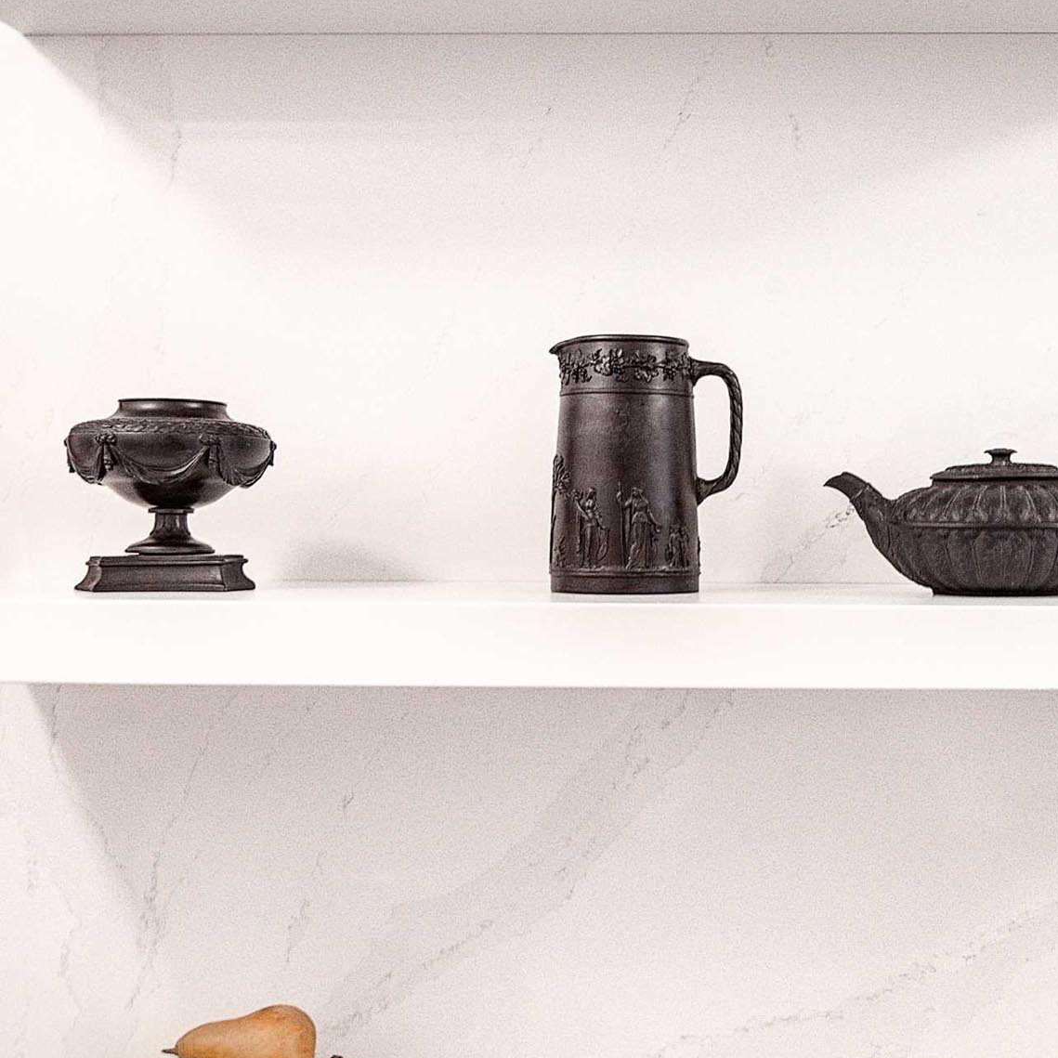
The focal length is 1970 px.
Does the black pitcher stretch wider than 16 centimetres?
nope

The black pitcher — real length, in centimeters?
18 centimetres

